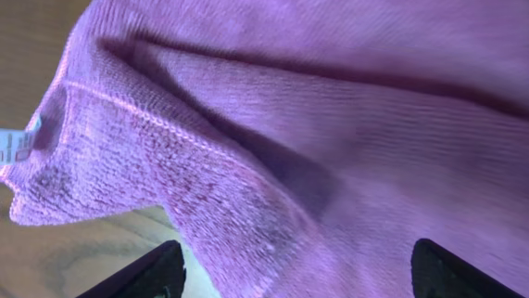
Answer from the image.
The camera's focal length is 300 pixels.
1. From the camera's view, which side of the gripper, right or left, is the same side the small white label at [17, 140] is on?
Left.
2. If the camera panned right, would the small white label at [17, 140]'s distance from the centre of the view grow?
Yes.
